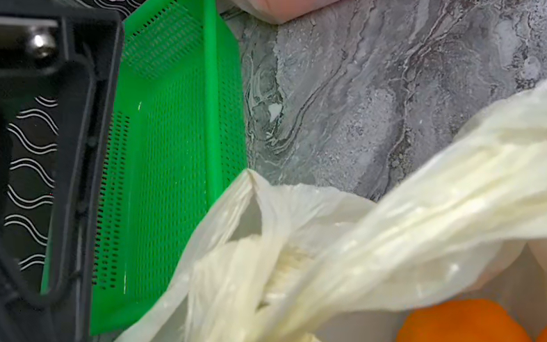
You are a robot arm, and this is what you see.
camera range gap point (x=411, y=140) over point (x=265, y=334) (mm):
299
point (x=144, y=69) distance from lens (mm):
655
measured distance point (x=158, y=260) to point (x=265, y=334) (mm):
454
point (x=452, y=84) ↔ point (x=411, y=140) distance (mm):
53
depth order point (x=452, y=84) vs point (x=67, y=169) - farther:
point (x=452, y=84)
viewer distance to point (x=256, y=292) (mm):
106
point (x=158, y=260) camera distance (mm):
538
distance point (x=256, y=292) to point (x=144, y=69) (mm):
604
